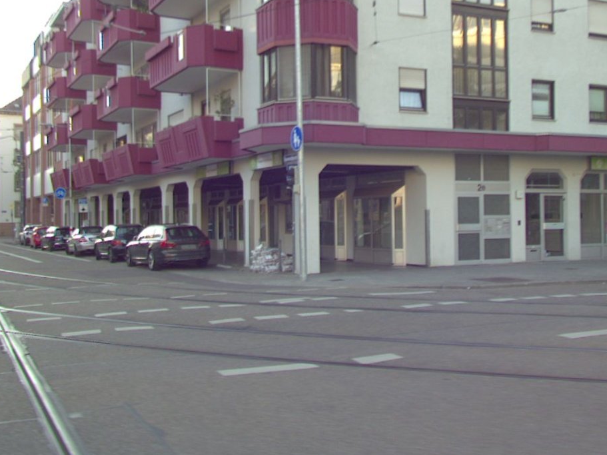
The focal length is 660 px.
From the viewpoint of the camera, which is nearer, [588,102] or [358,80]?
[358,80]

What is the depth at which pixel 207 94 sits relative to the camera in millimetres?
20430

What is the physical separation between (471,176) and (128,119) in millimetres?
17631

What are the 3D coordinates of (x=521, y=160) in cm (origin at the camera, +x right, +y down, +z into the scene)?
(682, -203, 2085)

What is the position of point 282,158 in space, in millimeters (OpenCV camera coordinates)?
(-601, -1905, 18601)

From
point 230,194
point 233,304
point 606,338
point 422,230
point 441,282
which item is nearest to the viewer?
point 606,338

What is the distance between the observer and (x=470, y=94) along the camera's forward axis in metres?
20.1

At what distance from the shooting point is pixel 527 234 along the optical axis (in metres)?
21.0

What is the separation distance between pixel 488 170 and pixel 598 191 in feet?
14.6

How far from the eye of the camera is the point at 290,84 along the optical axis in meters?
17.6

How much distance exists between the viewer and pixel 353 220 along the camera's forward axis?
73.8 ft

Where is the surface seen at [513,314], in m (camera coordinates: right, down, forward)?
(3.25, 1.30, 10.41)

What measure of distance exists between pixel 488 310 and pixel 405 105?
33.3 feet

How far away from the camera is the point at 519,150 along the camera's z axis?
1965cm

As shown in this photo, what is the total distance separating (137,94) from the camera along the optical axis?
2753cm

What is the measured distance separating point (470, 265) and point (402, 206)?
3.17 meters

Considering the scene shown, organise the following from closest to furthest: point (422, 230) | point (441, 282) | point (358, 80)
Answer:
point (441, 282) < point (358, 80) < point (422, 230)

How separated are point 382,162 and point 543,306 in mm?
8518

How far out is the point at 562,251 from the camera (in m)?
21.7

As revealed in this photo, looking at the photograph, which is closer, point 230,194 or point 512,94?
point 512,94

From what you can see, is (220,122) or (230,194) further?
(230,194)

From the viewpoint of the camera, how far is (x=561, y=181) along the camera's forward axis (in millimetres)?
26627

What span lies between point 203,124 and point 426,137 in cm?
681
